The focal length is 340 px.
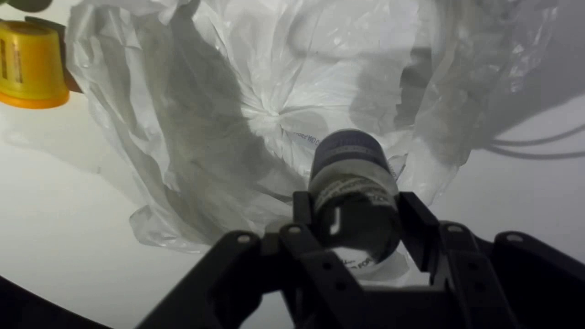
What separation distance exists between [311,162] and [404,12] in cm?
15.5

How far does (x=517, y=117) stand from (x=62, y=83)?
0.40 meters

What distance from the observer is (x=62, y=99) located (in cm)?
28.2

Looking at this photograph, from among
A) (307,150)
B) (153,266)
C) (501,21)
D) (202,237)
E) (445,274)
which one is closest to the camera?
(445,274)

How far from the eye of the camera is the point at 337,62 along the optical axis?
272 mm

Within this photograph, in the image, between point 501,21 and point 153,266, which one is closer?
point 501,21

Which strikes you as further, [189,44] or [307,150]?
[307,150]

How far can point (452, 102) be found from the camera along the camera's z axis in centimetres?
23.8

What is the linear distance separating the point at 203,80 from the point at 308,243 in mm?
215

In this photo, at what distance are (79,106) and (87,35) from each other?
161mm

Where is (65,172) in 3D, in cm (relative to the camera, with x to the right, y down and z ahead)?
(-25.5, 0.7, 37.3)

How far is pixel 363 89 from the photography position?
0.28 m

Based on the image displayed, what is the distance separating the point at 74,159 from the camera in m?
0.36

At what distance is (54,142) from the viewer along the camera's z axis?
348mm

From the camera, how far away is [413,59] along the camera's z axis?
0.27 m

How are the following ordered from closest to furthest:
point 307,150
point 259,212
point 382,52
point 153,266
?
point 382,52, point 307,150, point 259,212, point 153,266

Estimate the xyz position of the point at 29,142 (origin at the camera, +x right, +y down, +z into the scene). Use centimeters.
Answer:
(-27.6, -2.5, 34.9)

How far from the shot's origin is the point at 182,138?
0.31 metres

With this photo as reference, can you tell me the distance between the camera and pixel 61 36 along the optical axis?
277 mm

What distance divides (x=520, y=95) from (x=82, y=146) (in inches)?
16.68

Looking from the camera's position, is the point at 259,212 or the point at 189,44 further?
the point at 259,212

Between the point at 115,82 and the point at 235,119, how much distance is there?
0.12 metres

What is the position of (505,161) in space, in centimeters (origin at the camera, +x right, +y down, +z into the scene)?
(21.1, -0.5, 33.5)
